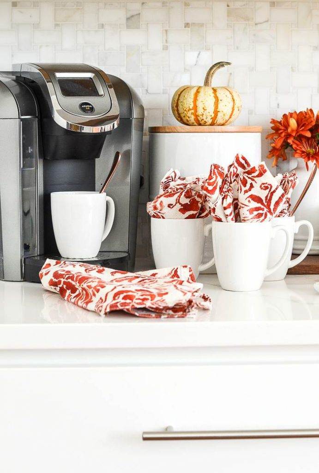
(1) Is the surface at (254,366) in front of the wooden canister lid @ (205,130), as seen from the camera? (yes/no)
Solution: yes
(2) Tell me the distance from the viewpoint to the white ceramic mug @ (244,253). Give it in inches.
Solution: 48 inches
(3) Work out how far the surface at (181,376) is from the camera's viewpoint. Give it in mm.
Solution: 1091 millimetres
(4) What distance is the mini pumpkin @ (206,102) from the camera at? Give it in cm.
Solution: 138 centimetres
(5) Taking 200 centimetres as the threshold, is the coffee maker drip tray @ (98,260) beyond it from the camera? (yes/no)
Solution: no
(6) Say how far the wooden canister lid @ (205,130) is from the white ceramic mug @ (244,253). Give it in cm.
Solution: 25 centimetres
